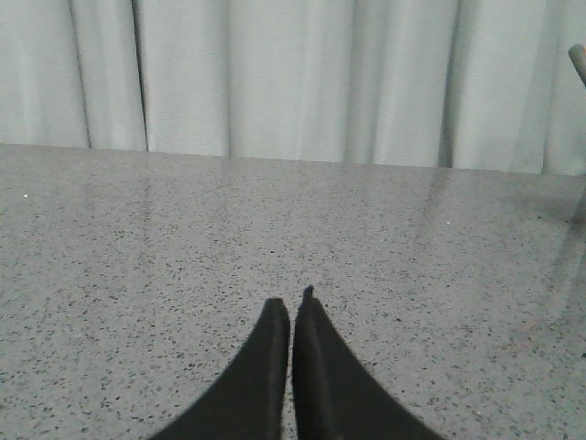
How much further from the camera does the point at [305, 96] appear to be than the point at [132, 298]? -> 284 mm
Check whether the distance from the camera to the point at [550, 33] exceeds 1000 mm. -> no
Is the point at [357, 247] or is the point at [49, 54] the farther one from the camera? -> the point at [49, 54]
What's the depth to the point at [548, 159]? -> 684 mm
